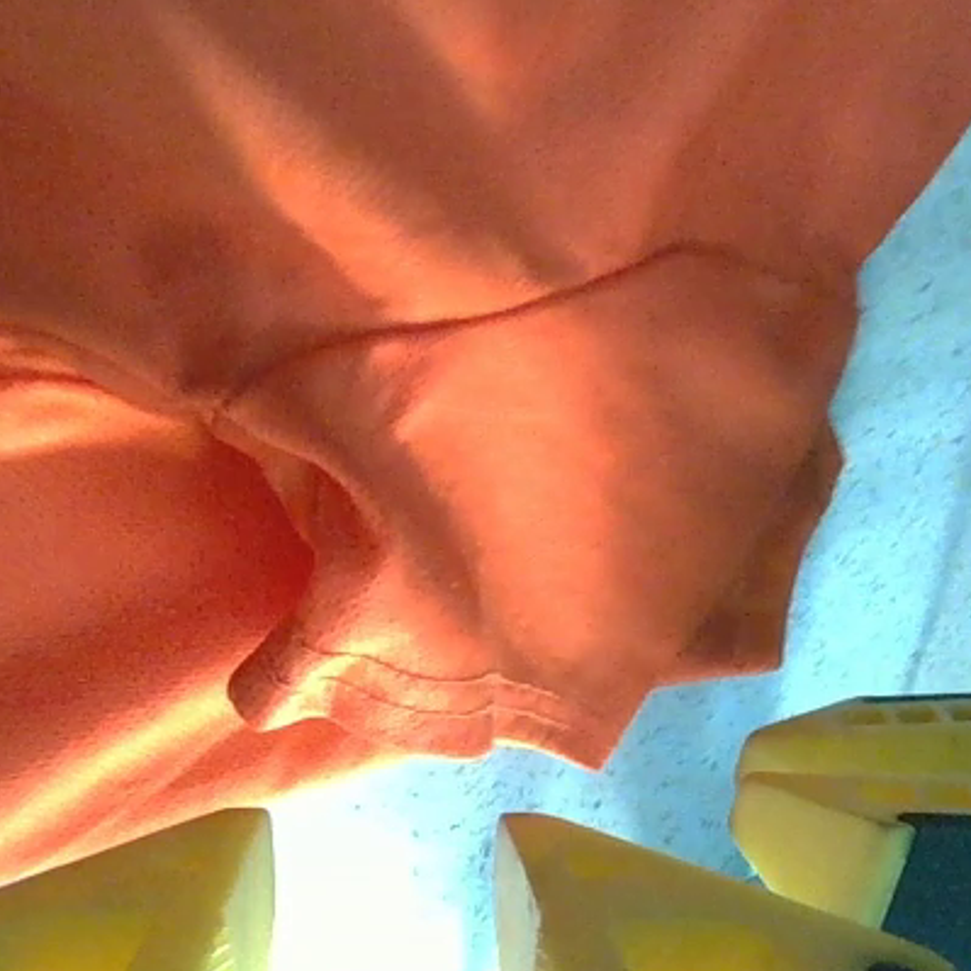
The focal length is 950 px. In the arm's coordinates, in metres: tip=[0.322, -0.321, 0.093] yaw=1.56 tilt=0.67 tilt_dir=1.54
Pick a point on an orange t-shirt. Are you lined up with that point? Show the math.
Orange t-shirt: pixel (79, 419)
Where the gripper would land if it went straight down: (90, 567)
Gap right in the image ≈ 0.003 m
Gap up in the image ≈ 0.022 m
Image right, in the arm's axes = (cos(yaw), sin(yaw)) = (cos(1.56), sin(1.56)) = (0.011, 1.000)
Image up, in the arm's axes = (-sin(yaw), cos(yaw)) = (-1.000, 0.011)
Move = gap right × image right + gap up × image up = 0.003 × (0.011, 1.000) + 0.022 × (-1.000, 0.011) = (-0.022, 0.003) m
New position = tip + move = (0.322, -0.321) + (-0.022, 0.003) = (0.300, -0.318) m
Length of the move = √((-0.022)² + 0.003²) = 0.022 m
Lined up (within 0.02 m)? 0.022 ≥ 0.02, so no
